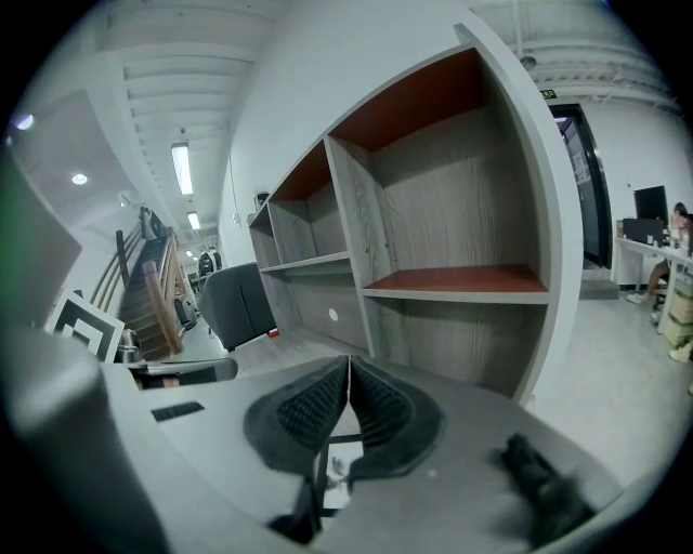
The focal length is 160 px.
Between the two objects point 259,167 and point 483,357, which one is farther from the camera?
point 259,167

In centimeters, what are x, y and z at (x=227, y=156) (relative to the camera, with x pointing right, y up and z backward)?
(-139.9, 137.0, -133.4)

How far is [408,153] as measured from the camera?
257mm

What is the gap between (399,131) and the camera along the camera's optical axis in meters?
0.23

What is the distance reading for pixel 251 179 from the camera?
87.5cm

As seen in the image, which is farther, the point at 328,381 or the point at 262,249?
the point at 262,249

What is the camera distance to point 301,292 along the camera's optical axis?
737mm

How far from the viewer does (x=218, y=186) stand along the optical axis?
2.17 m

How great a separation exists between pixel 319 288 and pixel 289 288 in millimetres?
268

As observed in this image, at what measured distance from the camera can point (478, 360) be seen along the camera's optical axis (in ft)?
0.88

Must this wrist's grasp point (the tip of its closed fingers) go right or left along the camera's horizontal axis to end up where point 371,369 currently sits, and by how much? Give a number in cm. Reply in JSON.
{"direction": "right", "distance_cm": 1.9}

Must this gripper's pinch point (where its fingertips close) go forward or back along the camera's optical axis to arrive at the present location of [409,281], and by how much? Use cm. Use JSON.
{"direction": "forward", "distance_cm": 14.2}

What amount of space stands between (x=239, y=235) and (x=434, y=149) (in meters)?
1.87

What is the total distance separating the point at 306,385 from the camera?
0.231 ft

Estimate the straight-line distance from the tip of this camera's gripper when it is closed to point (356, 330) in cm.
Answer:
44.4

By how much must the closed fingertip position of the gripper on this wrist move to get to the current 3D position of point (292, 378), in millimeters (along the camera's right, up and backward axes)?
(-23, 0, 32)

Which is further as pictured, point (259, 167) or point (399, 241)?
point (259, 167)

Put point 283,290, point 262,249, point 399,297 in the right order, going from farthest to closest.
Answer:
1. point 283,290
2. point 262,249
3. point 399,297

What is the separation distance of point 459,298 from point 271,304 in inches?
30.35

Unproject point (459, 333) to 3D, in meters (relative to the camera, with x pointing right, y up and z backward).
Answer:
(0.224, -0.118, -0.290)

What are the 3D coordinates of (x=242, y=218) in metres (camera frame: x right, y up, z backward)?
(-0.992, 0.534, -1.273)

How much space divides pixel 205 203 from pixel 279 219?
399.3cm

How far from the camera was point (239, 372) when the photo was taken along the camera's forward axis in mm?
489

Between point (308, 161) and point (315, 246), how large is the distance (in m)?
0.30

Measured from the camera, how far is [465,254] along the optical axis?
250mm

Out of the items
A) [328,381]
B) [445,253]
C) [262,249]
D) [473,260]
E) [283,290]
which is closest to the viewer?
[328,381]

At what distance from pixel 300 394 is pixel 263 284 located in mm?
757
